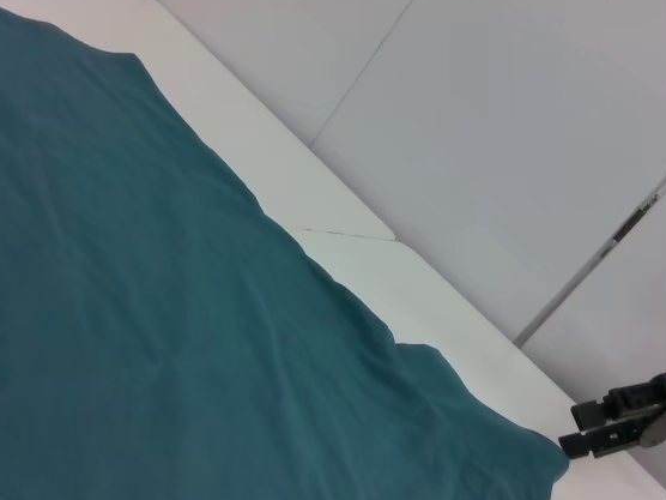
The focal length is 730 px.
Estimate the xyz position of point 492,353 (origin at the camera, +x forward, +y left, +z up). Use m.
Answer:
(0.761, -0.166, -0.107)

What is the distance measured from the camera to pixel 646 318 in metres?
0.771

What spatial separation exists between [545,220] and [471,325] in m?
0.148

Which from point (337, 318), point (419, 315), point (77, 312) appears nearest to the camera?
point (77, 312)

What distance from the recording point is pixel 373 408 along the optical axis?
1.603 ft

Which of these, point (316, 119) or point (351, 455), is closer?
point (351, 455)

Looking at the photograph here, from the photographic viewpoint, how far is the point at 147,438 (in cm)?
33.0

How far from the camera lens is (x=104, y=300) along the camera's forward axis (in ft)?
1.298

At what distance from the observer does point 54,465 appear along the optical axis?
0.285 m

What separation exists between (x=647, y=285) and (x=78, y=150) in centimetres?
57.5

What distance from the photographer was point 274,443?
0.388 m

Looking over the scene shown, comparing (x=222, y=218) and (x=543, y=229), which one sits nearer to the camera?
(x=222, y=218)

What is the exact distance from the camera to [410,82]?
906 mm

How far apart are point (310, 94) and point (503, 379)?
0.475m

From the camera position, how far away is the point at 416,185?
0.907m

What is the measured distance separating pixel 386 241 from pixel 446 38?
0.253 metres

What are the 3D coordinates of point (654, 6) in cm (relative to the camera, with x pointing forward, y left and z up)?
(75.6, -32.7, 24.8)

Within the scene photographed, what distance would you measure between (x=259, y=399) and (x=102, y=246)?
13.3 cm

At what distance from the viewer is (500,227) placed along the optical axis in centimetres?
85.1

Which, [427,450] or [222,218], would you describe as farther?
[222,218]

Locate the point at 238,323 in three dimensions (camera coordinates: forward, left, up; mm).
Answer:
(466, 60, -47)

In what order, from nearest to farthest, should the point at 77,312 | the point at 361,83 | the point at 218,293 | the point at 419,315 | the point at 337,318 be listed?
the point at 77,312 → the point at 218,293 → the point at 337,318 → the point at 419,315 → the point at 361,83

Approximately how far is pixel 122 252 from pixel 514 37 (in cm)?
56.1
